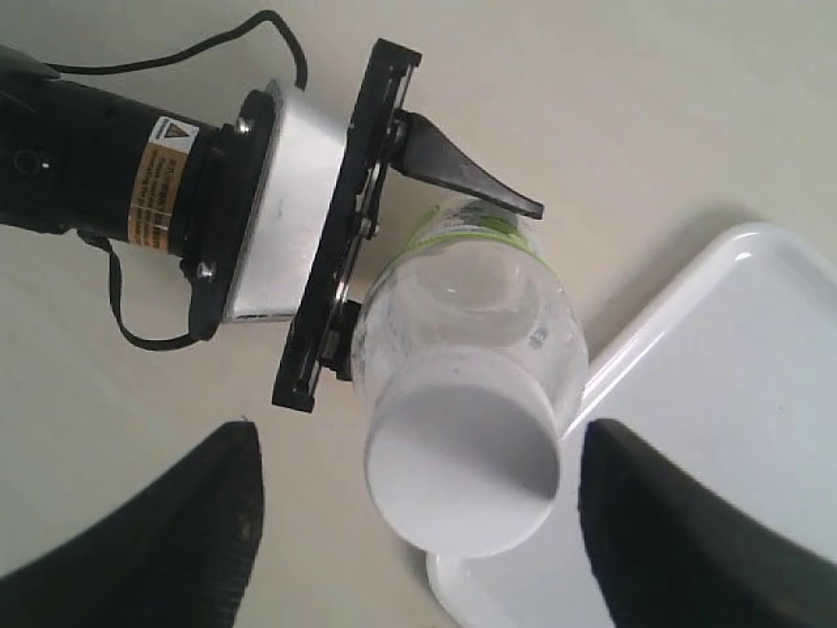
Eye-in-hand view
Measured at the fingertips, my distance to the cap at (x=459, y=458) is 7 millimetres.
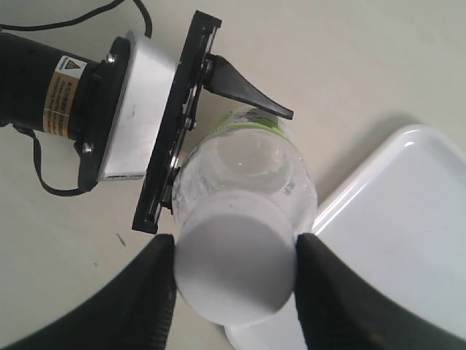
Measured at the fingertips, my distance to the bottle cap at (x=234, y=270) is 21 millimetres.
